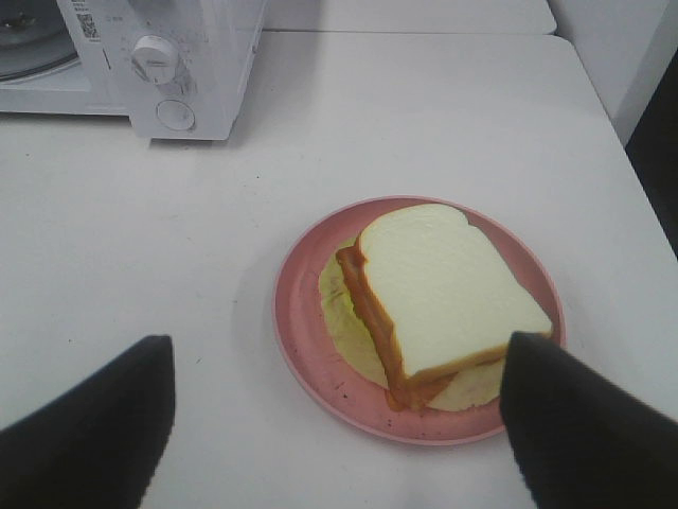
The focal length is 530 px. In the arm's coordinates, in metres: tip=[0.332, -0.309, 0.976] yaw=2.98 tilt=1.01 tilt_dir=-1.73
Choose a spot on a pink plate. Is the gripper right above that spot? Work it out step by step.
Pink plate: pixel (302, 330)
Spot straight below the gripper: below the image
Offset right in the image ≈ -0.023 m
Offset up in the image ≈ 0.133 m
Image right, in the arm's axes = (cos(yaw), sin(yaw)) = (cos(2.98), sin(2.98)) = (-0.987, 0.161)
Image up, in the arm's axes = (-sin(yaw), cos(yaw)) = (-0.161, -0.987)
Move = offset right * image right + offset up * image up = -0.023 * (-0.987, 0.161) + 0.133 * (-0.161, -0.987) = (0.001, -0.135) m
Target = tip + move = (0.332, -0.309) + (0.001, -0.135) = (0.333, -0.444) m
Length of the move = sqrt(0.001^2 + (-0.135)^2) = 0.135 m
Lined up (within 0.02 m)? 0.135 >= 0.02, so no
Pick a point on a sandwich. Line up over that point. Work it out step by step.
Sandwich: pixel (445, 298)
Spot straight below the gripper: below the image
Offset right in the image ≈ 0.076 m
Offset up in the image ≈ 0.134 m
Image right, in the arm's axes = (cos(yaw), sin(yaw)) = (cos(2.98), sin(2.98)) = (-0.987, 0.161)
Image up, in the arm's axes = (-sin(yaw), cos(yaw)) = (-0.161, -0.987)
Move = offset right * image right + offset up * image up = 0.076 * (-0.987, 0.161) + 0.134 * (-0.161, -0.987) = (-0.097, -0.120) m
Target = tip + move = (0.332, -0.309) + (-0.097, -0.120) = (0.235, -0.429) m
Length of the move = sqrt((-0.097)^2 + (-0.120)^2) = 0.154 m
Lined up before moving (within 0.02 m)? 0.154 >= 0.02, so no
